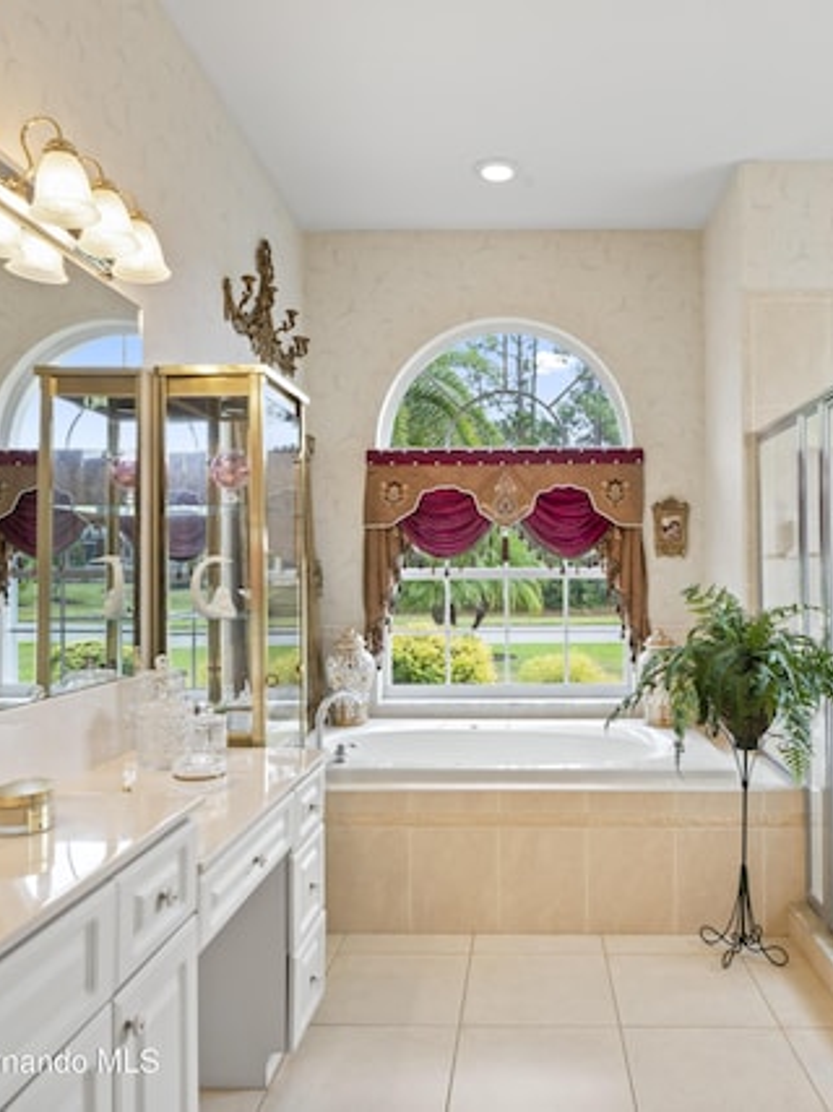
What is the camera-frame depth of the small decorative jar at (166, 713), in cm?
212.1
